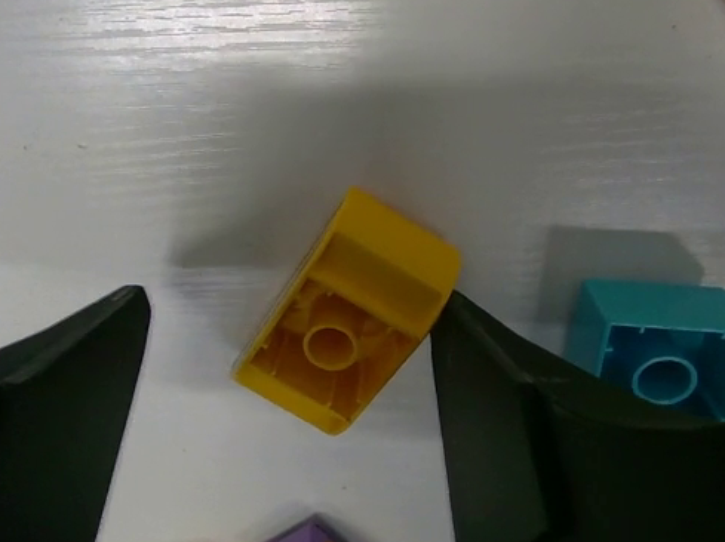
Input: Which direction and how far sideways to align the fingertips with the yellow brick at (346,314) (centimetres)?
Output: 1.6 to the right
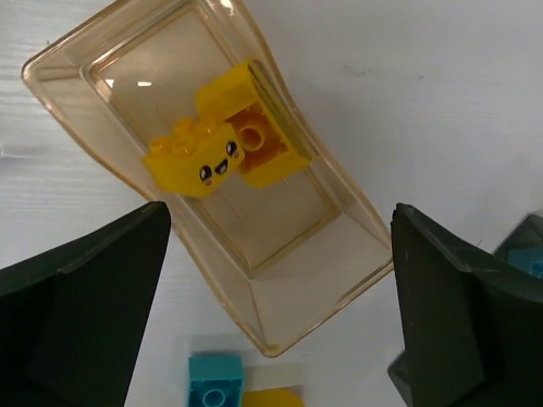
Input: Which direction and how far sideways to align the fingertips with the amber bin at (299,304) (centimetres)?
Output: 1.2 to the right
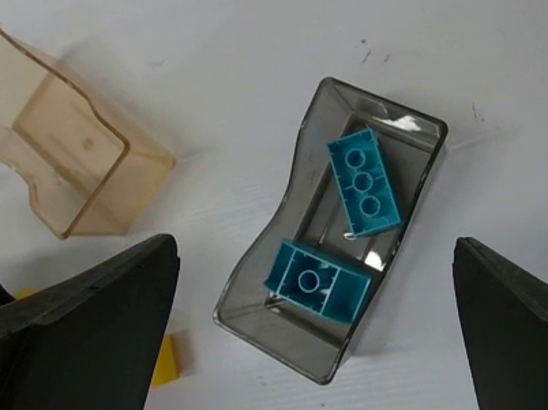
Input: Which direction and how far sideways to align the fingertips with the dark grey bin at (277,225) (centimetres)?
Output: 3.1 to the left
